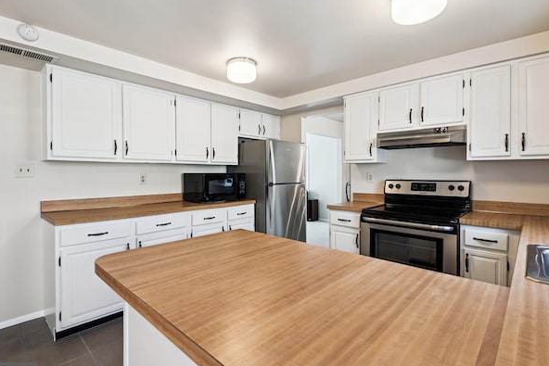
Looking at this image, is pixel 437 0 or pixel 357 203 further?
pixel 357 203

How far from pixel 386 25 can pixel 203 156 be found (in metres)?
2.24

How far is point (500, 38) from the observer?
234 centimetres

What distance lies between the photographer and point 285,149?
3691mm

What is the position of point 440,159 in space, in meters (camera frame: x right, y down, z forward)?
(1.71, -0.24, 2.94)

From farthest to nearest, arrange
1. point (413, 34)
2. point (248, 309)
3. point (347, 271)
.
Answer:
1. point (413, 34)
2. point (347, 271)
3. point (248, 309)

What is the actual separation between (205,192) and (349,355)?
108 inches

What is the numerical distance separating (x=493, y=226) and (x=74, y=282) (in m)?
3.20

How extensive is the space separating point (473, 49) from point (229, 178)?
2.70m

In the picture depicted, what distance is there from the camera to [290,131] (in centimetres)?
429

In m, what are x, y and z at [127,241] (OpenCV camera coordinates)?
(-1.27, 0.50, 2.41)

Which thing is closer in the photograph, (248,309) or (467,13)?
(248,309)

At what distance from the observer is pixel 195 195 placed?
10.6ft

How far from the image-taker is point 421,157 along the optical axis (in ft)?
10.1

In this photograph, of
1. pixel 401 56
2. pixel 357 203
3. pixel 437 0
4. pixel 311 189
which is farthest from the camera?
pixel 311 189

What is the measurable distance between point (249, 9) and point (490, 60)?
2.10m

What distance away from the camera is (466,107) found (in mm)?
2576

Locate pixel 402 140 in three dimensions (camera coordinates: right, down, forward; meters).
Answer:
(1.26, -0.42, 2.83)

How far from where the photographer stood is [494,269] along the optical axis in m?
2.14

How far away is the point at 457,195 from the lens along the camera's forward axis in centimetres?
272

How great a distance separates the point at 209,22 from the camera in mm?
2045

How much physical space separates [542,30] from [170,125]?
3.33m

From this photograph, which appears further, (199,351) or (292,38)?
(292,38)
